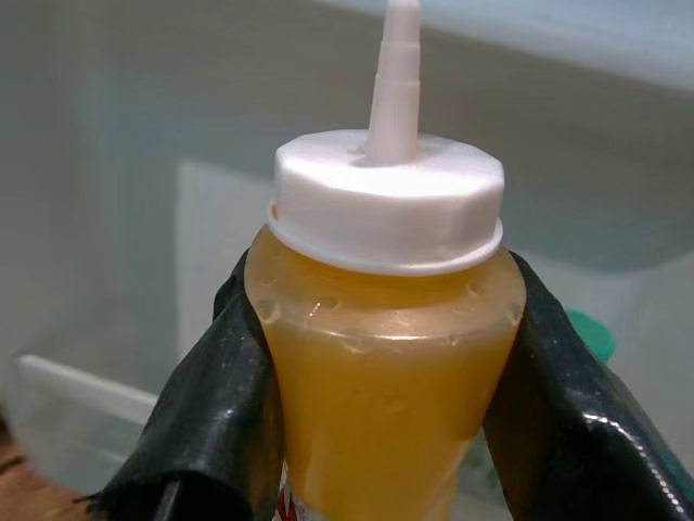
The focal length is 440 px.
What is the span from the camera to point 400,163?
0.198ft

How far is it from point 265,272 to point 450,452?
0.134 ft

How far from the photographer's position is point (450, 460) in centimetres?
7.2

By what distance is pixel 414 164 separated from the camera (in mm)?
61

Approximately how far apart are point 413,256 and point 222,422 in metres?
0.03

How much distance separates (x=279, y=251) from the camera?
0.217ft

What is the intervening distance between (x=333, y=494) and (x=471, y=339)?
37 millimetres

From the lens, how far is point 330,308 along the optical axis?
5.8 cm

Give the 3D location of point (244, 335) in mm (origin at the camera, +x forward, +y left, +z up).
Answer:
(61, 14, -11)

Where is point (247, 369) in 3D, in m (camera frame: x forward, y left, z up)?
(0.058, 0.013, -0.015)

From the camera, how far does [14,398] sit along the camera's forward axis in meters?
0.25

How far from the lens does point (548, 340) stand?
0.203 feet

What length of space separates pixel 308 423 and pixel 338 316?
0.063 ft

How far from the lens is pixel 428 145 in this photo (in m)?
0.07

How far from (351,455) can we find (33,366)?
9.69 inches

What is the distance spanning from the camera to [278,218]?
0.06 m

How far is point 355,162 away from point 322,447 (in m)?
0.04

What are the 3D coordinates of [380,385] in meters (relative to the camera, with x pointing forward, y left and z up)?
(0.058, -0.004, -0.017)
